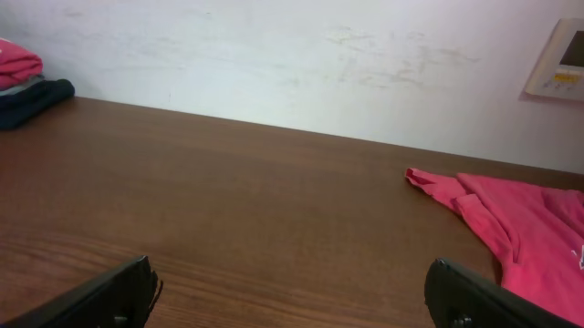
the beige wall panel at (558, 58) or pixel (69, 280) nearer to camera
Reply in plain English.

Looking at the beige wall panel at (558, 58) and pixel (69, 280), the camera sits closer to pixel (69, 280).

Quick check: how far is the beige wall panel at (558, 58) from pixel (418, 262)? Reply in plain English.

The distance separating the beige wall panel at (558, 58) and pixel (418, 262) is roughly 442 mm.

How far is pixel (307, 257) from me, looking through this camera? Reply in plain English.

The estimated depth of pixel (307, 257) from the camera is 324 mm.

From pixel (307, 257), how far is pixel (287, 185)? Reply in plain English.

Straight-line distance, pixel (307, 257) to pixel (287, 185): 138 mm.

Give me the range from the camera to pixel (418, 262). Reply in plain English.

The distance from the camera to pixel (418, 262) is 333 mm.

